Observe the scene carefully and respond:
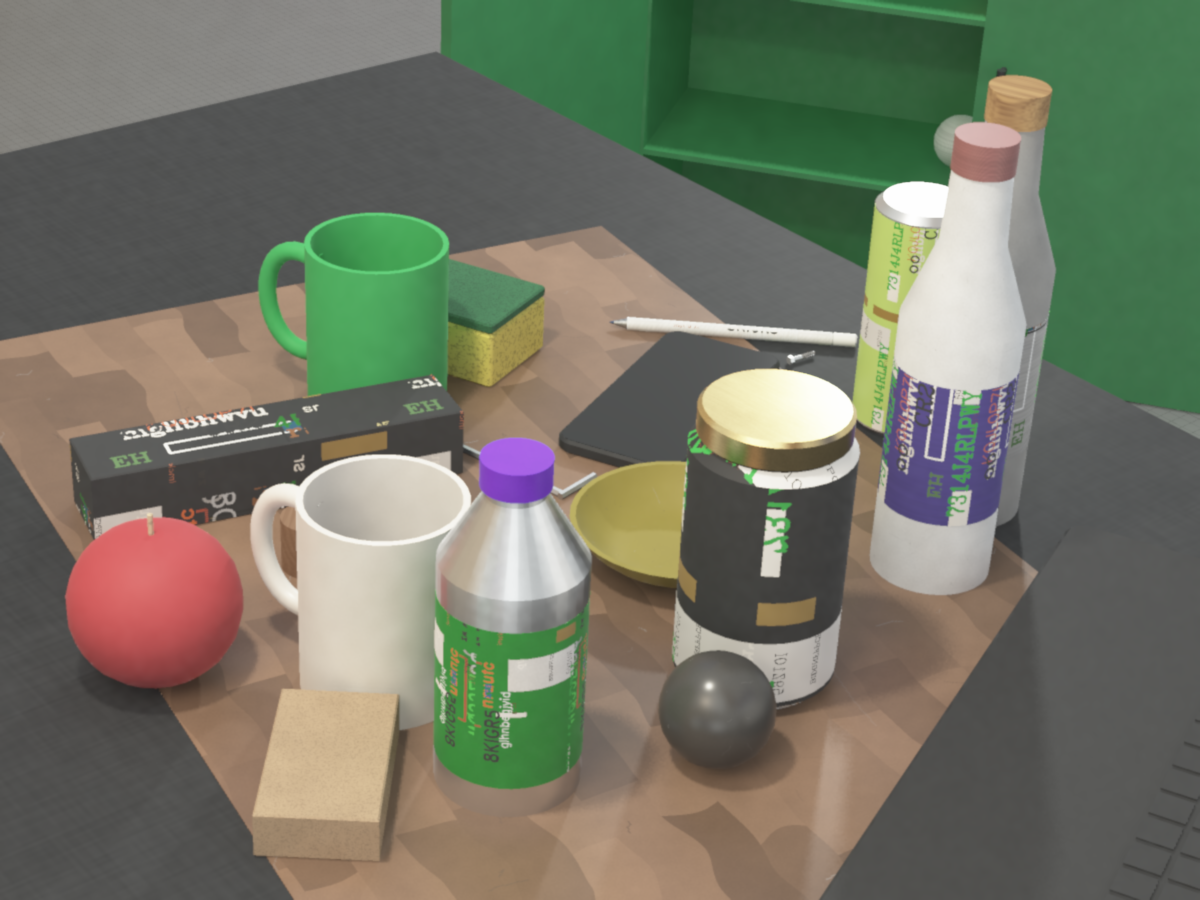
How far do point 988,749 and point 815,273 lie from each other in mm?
503

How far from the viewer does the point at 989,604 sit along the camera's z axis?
44.76 inches

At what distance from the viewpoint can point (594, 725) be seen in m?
1.037

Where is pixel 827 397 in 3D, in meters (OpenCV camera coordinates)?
(0.100, -0.023, 1.017)

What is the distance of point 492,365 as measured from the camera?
1.298m

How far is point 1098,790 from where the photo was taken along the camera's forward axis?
0.994 m

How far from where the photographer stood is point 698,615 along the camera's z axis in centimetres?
103.6

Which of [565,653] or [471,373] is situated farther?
[471,373]

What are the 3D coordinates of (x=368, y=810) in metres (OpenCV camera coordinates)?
(-0.094, 0.147, 0.944)

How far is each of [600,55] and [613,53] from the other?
1.17 inches

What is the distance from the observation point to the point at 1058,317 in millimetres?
2848

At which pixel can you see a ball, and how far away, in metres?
(717, 709), 0.983 metres

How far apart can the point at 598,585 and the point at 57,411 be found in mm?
332

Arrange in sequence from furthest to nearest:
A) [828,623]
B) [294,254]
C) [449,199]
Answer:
[449,199] → [294,254] → [828,623]

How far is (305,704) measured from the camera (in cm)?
100.5

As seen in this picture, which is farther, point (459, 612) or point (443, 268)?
point (443, 268)

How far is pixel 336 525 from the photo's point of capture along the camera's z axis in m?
1.048

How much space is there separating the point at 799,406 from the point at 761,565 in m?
0.071

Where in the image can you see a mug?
[362,582]
